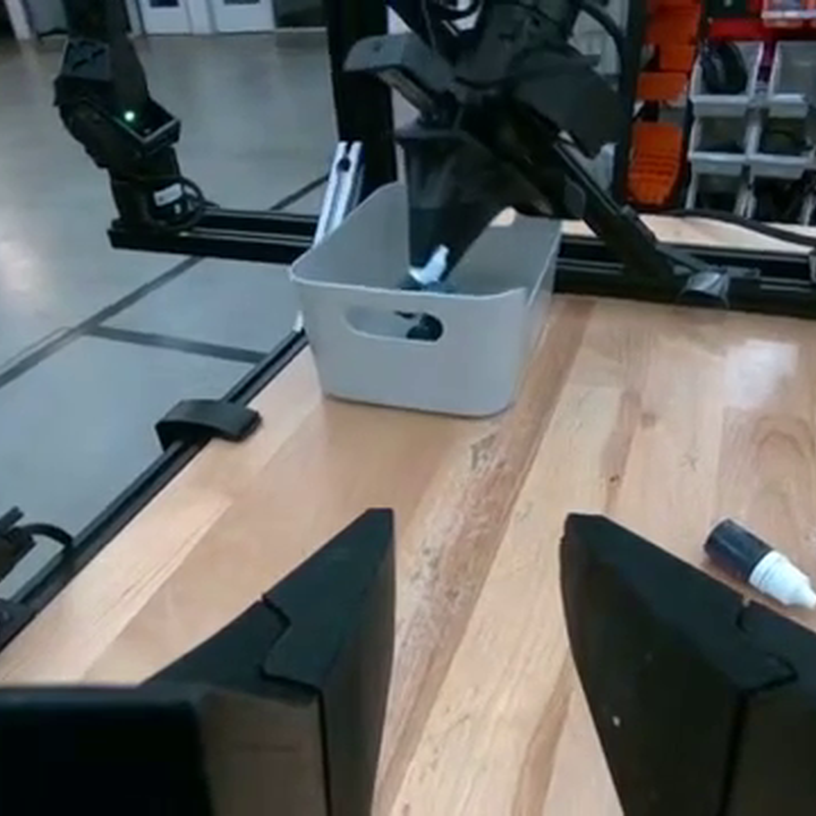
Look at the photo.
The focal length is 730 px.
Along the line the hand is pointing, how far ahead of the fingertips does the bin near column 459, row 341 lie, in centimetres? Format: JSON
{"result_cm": 29.1}
